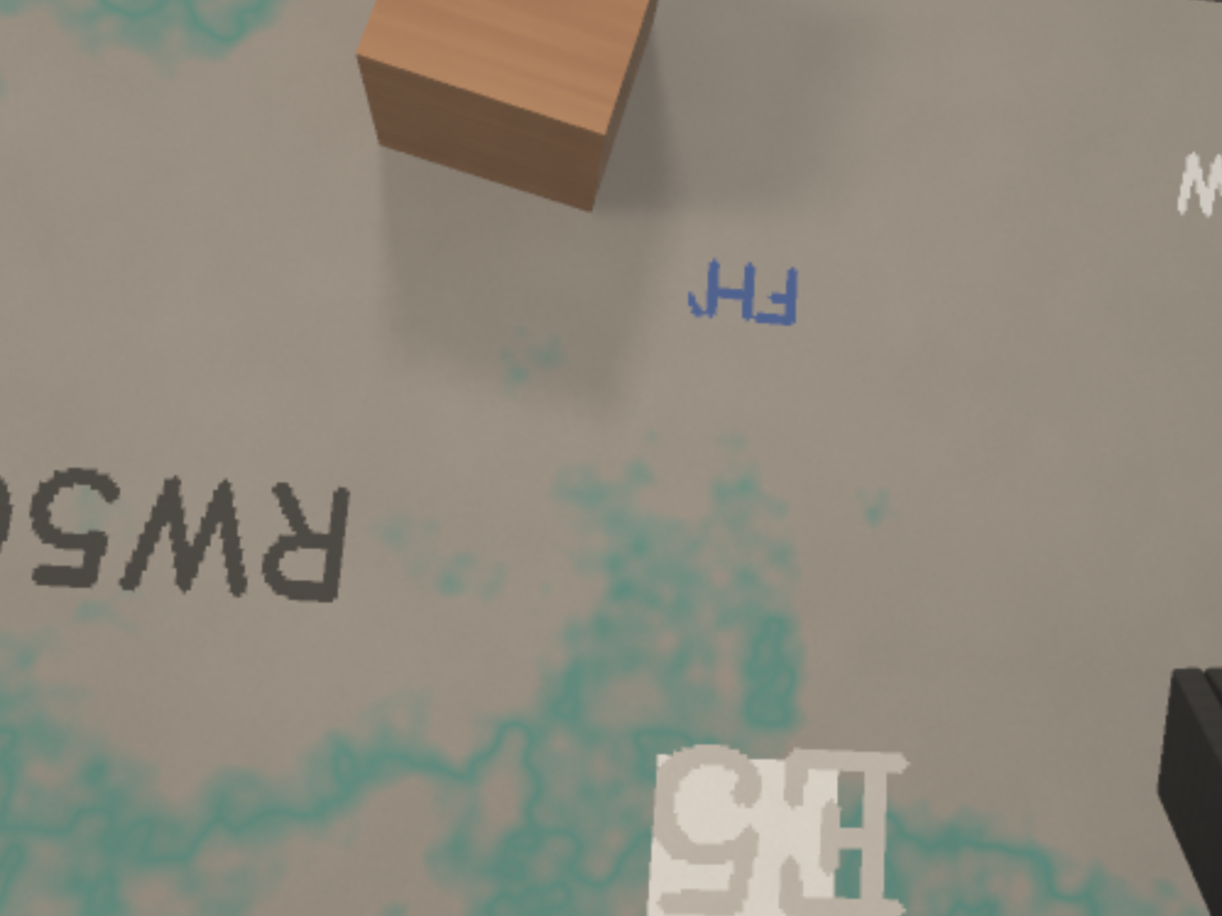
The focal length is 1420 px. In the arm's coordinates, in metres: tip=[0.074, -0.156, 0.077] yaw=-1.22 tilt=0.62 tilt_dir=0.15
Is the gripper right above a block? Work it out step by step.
Block: pixel (513, 23)
Where the gripper would land if it went straight down: (526, 692)
Gap right in the picture ≈ -0.005 m
Gap up in the picture ≈ 0.097 m
Picture right, in the arm's axes = (cos(yaw), sin(yaw)) = (cos(-1.22), sin(-1.22)) = (0.344, -0.939)
Picture up, in the arm's axes = (-sin(yaw), cos(yaw)) = (0.939, 0.344)
Move = gap right * picture right + gap up * picture up = -0.005 * (0.344, -0.939) + 0.097 * (0.939, 0.344) = (0.089, 0.038) m
Target = tip + move = (0.074, -0.156) + (0.089, 0.038) = (0.163, -0.118) m
Length of the move = sqrt(0.089^2 + 0.038^2) = 0.097 m
Lined up (within 0.02 m)? 0.097 >= 0.02, so no
